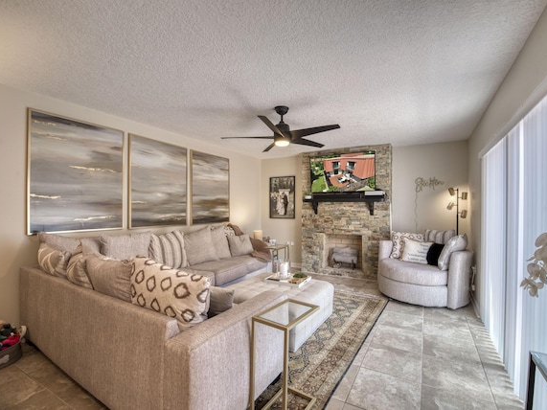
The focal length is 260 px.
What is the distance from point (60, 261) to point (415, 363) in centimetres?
318

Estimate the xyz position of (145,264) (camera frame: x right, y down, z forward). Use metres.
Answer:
(-0.79, 0.37, 1.62)

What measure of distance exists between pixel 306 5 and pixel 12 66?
8.46 ft

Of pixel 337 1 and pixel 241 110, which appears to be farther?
pixel 241 110

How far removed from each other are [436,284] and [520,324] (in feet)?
5.56

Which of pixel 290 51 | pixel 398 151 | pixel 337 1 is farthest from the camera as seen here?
pixel 398 151

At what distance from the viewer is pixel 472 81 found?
2336 mm

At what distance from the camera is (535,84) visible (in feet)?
5.15

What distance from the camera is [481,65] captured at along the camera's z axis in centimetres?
207

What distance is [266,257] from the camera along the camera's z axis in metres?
4.63

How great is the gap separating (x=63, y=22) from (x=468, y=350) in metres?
4.23

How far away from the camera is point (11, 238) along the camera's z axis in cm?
271

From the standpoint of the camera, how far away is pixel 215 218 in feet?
16.6

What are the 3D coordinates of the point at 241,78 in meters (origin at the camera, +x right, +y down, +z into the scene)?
(-0.29, -1.17, 2.39)

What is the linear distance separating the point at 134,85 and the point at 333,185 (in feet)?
12.6

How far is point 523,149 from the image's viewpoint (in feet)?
5.81

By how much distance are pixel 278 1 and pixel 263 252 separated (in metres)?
3.84

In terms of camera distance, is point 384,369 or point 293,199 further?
point 293,199

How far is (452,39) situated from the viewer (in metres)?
1.77

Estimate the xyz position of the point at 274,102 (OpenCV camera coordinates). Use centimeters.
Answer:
(2, -116, 292)

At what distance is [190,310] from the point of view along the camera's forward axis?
4.66 feet

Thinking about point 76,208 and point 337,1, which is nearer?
point 337,1

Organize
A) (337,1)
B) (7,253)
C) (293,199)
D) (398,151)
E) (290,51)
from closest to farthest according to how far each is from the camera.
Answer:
(337,1) → (290,51) → (7,253) → (398,151) → (293,199)
